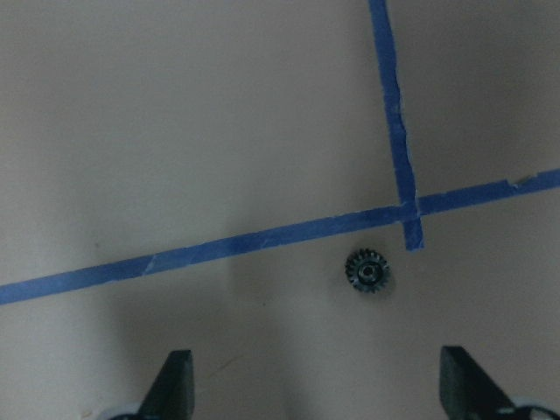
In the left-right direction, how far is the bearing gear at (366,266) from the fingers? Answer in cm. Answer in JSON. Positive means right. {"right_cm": 3.1}
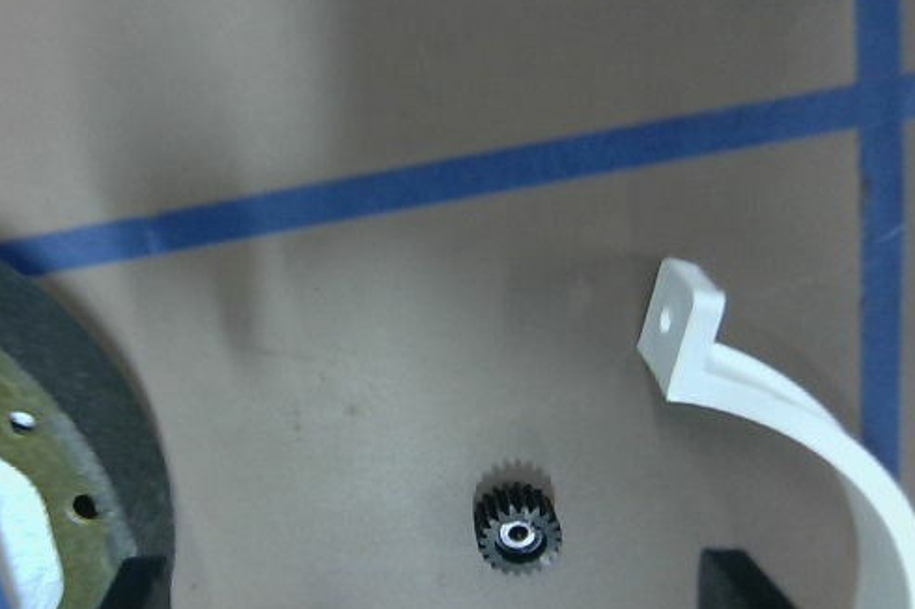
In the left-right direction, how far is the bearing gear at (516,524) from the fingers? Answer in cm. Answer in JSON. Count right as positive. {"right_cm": 2.7}
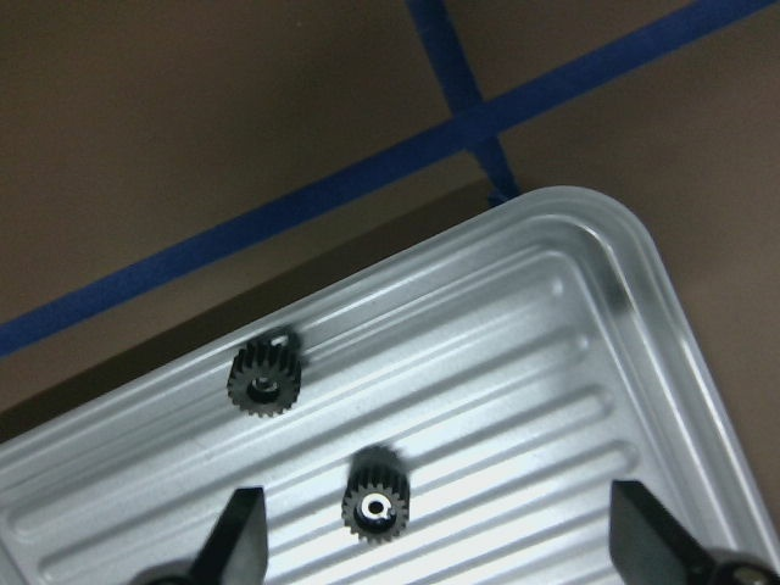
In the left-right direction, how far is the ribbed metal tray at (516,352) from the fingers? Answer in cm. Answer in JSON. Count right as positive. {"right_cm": 2.8}
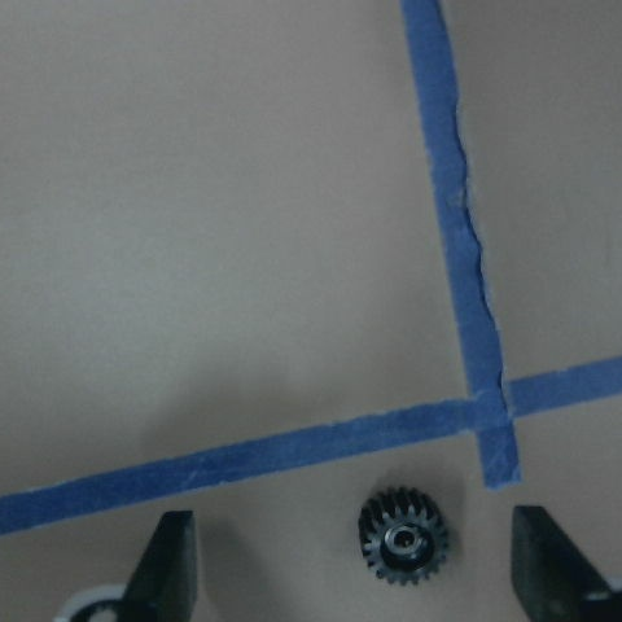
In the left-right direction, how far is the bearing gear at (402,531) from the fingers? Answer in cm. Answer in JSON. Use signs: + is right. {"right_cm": 1.3}
